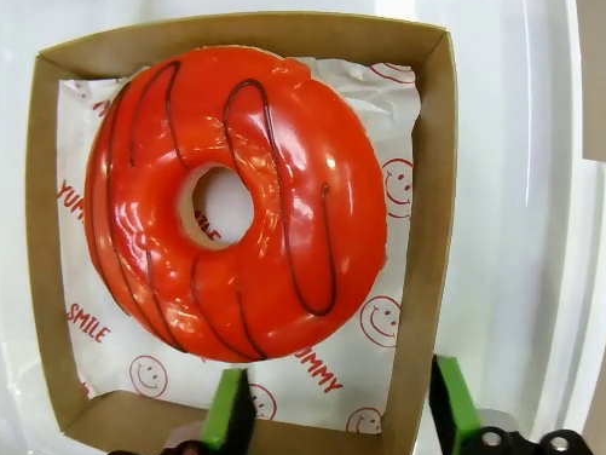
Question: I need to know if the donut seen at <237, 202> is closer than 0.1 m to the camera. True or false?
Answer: False.

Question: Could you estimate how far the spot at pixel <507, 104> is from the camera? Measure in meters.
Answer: 0.127 m.

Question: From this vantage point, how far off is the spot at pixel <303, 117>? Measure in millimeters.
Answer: 106 mm.

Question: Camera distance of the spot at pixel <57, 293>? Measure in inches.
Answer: 5.8 in.

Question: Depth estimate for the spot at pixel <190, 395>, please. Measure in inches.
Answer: 6.4 in.

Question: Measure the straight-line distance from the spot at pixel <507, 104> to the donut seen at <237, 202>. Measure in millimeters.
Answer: 94 mm.

